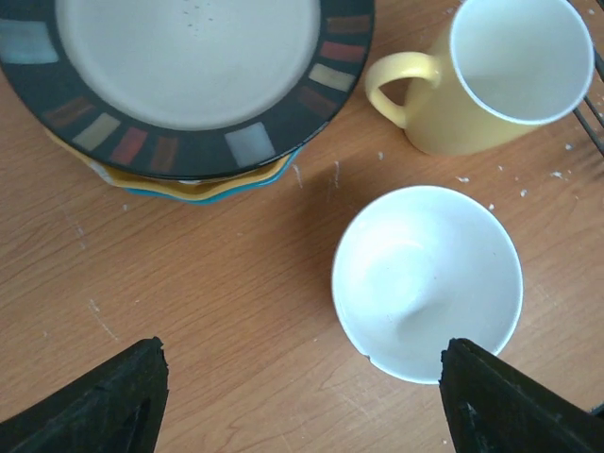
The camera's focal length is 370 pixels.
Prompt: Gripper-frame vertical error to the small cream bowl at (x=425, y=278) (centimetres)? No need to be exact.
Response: In the gripper frame, the vertical correction needed to align with the small cream bowl at (x=425, y=278) is 8 centimetres down.

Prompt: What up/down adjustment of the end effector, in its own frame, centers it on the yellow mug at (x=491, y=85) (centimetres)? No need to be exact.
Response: The up/down move of the end effector in its own frame that lines it up with the yellow mug at (x=491, y=85) is 5 centimetres up.

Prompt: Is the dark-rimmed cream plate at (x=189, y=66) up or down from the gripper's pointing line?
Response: In the gripper's own frame, pointing straight at the dark-rimmed cream plate at (x=189, y=66) requires the gripper to move up.

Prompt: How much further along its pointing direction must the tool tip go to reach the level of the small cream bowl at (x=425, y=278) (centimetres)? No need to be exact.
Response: The small cream bowl at (x=425, y=278) is 16 centimetres ahead.

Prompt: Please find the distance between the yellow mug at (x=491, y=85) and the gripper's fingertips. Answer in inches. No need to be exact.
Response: Estimated at 10 inches.

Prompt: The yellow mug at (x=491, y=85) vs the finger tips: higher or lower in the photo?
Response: In the photo, the yellow mug at (x=491, y=85) appears higher than the finger tips.

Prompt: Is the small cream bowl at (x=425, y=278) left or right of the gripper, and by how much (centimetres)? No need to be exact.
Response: Probably 9 centimetres to the right.

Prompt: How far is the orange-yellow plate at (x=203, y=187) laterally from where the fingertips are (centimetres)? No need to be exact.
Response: Roughly 6 centimetres to the left.

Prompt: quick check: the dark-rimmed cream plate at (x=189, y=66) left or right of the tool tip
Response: I'd say left.

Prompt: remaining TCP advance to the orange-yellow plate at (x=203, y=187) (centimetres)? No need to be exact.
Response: 14 centimetres forward.

